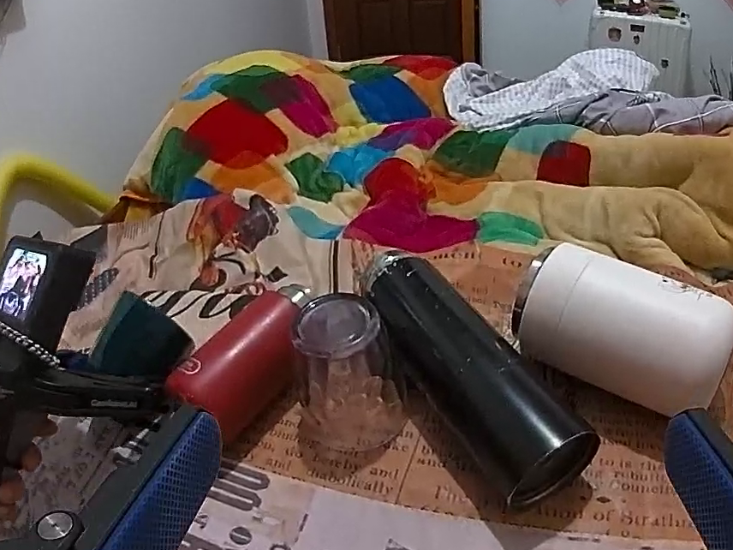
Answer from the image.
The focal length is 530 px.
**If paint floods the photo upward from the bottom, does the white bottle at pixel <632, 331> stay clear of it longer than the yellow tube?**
No

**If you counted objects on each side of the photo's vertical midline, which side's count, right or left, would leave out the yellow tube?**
Right

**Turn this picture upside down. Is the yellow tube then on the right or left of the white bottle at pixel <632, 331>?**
Right

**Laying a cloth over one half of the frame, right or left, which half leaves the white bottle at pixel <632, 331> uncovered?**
Left

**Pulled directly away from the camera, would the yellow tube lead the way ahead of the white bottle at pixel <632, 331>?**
Yes

